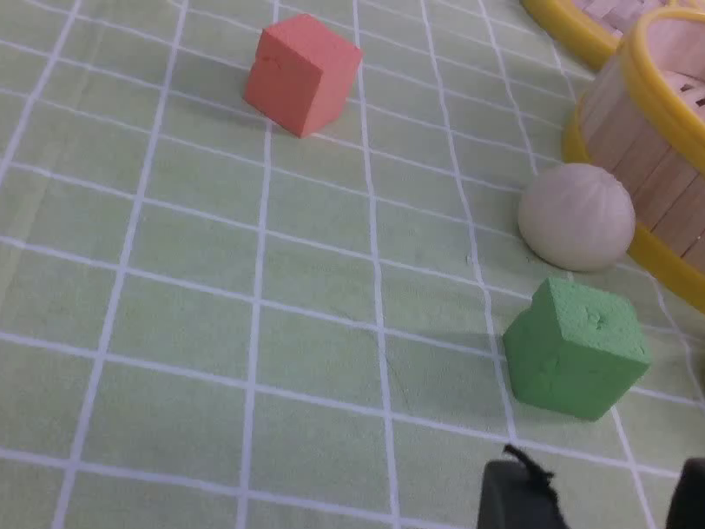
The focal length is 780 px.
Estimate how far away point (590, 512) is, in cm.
26.2
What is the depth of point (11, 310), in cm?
24.1
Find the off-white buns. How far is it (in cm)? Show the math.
Location: (575, 218)
Endpoints: (576, 163), (576, 271)
Size in the image = 271 - 163 = 108 px
Physical size ≈ 4.8 cm
Distance = focal length · physical size / size in the image = 780 · 4.8 / 108 = 34.7 cm
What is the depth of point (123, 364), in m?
0.241
